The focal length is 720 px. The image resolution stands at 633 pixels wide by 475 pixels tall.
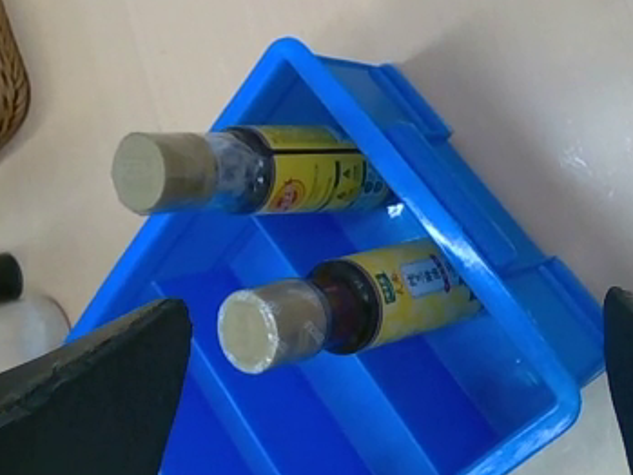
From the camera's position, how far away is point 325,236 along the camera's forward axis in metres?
0.381

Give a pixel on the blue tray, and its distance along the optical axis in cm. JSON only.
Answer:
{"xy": [361, 448], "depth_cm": 40.8}

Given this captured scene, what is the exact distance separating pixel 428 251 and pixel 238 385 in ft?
0.477

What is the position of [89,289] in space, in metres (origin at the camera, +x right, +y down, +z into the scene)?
(-0.164, 0.037, 0.554)

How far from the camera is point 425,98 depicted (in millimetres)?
359

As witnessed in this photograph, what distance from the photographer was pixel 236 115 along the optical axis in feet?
1.080

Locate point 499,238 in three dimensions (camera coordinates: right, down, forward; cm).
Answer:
(7.4, 0.0, 28.3)

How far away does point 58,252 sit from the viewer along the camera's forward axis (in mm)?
573

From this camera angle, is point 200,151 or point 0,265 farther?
point 0,265

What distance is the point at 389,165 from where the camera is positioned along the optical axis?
0.923ft

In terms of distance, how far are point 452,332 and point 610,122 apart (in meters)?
0.130

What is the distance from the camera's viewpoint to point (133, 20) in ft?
1.608

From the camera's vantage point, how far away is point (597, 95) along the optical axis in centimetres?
30.4

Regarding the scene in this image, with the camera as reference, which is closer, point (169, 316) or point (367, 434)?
point (169, 316)

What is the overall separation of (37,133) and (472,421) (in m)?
0.402

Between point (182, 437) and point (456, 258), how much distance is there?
10.12 inches

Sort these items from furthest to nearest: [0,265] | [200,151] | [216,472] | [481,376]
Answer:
[0,265], [216,472], [481,376], [200,151]

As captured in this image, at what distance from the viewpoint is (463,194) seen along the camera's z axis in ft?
0.943
